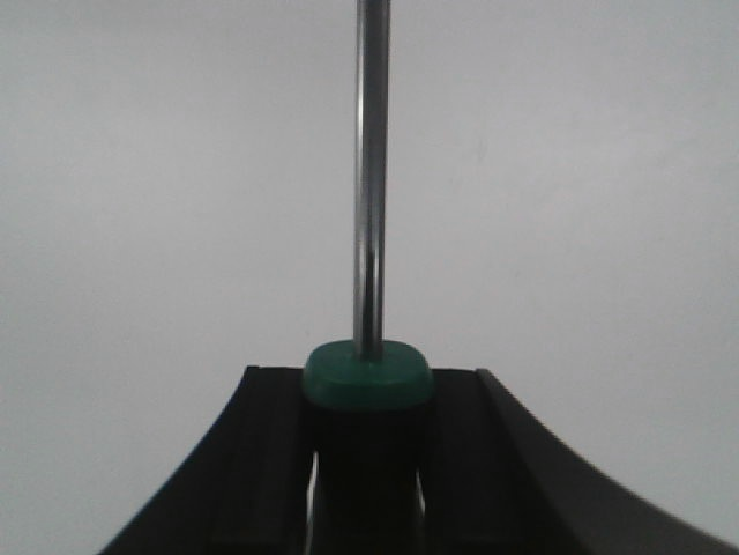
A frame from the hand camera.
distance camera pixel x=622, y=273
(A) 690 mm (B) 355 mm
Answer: B
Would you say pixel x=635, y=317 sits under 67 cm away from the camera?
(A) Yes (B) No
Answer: A
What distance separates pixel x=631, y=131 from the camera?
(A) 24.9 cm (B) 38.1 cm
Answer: B
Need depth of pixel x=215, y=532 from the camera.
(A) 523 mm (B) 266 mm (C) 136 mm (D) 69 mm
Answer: D
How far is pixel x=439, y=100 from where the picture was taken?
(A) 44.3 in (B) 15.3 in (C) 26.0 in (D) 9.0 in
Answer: B
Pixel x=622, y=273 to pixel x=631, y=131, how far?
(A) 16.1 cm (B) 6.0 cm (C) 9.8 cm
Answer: C
